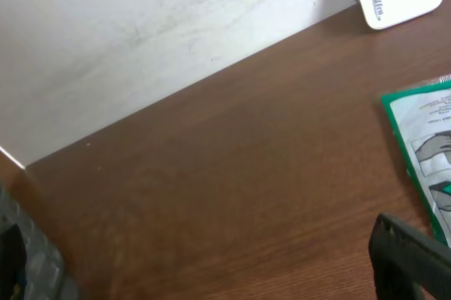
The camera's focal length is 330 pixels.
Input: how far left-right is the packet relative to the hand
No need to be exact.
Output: Right 212 mm
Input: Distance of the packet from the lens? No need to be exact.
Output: 264 mm
